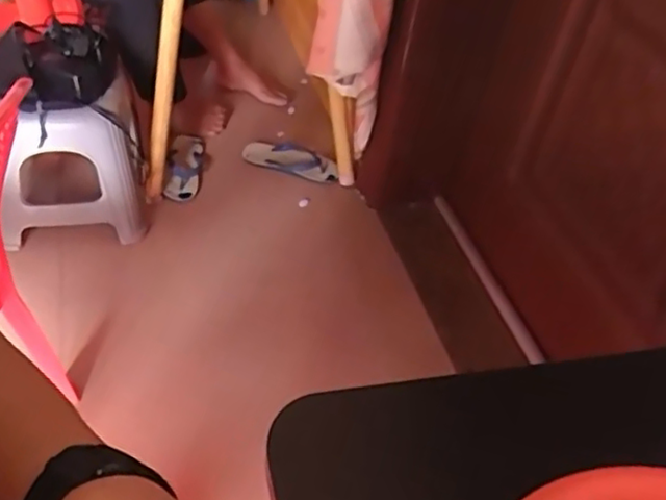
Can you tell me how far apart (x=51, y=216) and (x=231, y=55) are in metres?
0.76

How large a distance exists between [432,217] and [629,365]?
1.35 metres

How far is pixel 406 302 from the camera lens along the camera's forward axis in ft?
4.91

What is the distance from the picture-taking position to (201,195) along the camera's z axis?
1.63m

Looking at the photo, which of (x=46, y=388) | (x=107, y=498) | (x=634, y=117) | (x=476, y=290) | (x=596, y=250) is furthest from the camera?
(x=476, y=290)

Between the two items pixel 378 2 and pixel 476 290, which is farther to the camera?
pixel 476 290

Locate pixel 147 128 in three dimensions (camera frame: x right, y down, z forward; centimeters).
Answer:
(-42.9, -27.9, 152.2)

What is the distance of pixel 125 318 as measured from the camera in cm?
148.6

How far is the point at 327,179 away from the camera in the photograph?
1663mm

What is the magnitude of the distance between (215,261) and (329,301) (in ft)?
0.90

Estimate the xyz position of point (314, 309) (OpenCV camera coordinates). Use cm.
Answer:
(-4.4, 13.0, 149.9)

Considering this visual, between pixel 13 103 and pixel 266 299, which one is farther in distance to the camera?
pixel 266 299

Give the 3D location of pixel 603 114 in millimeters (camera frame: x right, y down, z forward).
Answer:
(439, -225, 1167)

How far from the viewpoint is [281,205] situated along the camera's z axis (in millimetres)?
1619

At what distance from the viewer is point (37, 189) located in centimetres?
160.4

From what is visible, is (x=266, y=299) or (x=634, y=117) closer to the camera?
(x=634, y=117)

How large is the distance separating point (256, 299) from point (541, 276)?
603 millimetres

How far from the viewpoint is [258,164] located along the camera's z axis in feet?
5.55

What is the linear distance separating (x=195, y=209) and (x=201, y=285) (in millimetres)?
183

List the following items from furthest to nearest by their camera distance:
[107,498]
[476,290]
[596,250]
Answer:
[476,290], [596,250], [107,498]

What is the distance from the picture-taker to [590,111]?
119.5 cm

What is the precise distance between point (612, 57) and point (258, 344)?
2.860 feet

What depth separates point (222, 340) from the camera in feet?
4.89
